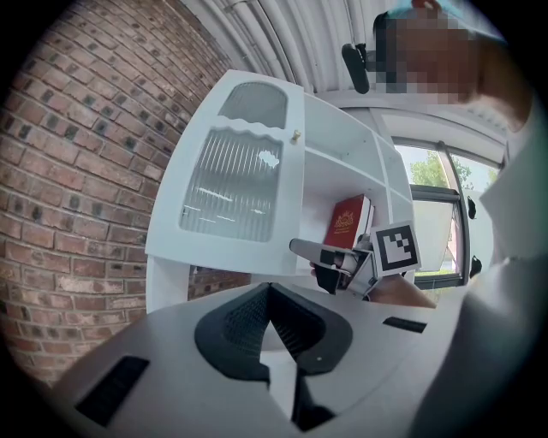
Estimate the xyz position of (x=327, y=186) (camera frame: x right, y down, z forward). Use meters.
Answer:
(0.221, -0.126, 0.492)

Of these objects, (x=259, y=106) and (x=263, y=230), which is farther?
(x=259, y=106)

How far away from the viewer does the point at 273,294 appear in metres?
0.095

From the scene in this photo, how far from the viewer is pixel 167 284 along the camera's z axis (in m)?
0.244

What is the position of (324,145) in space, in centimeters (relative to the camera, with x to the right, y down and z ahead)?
(28.7, -40.6, 64.2)

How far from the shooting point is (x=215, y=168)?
0.814 feet

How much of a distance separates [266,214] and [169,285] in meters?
0.308

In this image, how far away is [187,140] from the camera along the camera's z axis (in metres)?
0.234

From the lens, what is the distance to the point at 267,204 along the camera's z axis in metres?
0.257

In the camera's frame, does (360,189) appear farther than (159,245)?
Yes

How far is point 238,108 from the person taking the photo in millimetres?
287

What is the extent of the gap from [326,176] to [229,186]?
1.116ft

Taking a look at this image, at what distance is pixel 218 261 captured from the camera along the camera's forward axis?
216mm

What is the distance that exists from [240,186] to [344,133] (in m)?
0.625

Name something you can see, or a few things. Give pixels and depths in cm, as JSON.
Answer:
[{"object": "point", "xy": [269, 291], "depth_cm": 9.9}, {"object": "small brass knob", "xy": [296, 136], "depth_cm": 28.4}, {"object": "door", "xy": [228, 185], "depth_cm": 25.0}, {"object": "red book", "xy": [347, 221], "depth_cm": 46.2}]

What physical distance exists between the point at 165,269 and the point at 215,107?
43.0cm

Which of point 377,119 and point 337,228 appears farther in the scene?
point 377,119

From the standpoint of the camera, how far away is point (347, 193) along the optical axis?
513 mm
